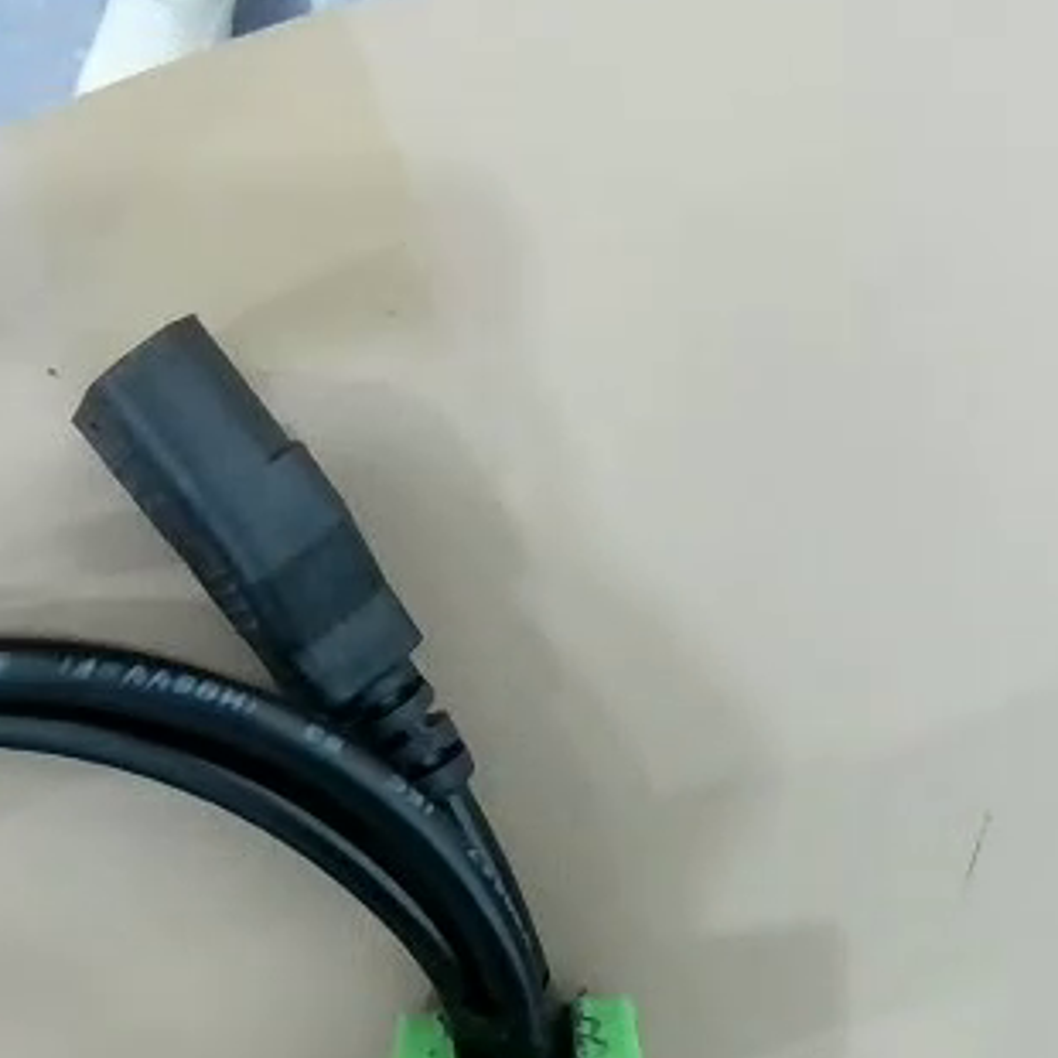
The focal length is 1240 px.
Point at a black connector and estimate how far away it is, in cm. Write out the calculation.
Location: (237, 496)
Edge pixels: (125, 355), (462, 781)
Apparent span = sqrt((462 - 125)^2 + (781 - 355)^2) = 543 px
Physical span ≈ 6.0 cm
Depth = focal length * physical span / apparent span = 1240 * 6.0 / 543 = 13.7 cm
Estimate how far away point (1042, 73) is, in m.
0.146
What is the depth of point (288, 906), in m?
0.155
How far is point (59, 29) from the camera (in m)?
0.897
